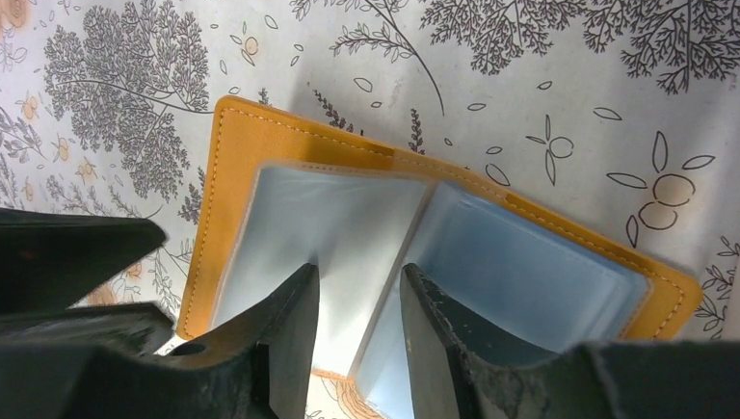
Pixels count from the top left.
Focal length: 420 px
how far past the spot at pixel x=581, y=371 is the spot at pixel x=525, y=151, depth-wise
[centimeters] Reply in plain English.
10.2 cm, approximately.
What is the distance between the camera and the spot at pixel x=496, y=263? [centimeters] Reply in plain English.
Maybe 13.0 cm.
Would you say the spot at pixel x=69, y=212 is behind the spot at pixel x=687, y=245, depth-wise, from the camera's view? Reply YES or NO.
YES
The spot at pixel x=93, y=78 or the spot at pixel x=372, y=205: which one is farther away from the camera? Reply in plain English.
Farther: the spot at pixel x=93, y=78
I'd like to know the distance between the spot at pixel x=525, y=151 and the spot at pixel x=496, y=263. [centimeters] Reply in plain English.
The distance is about 3.7 cm.
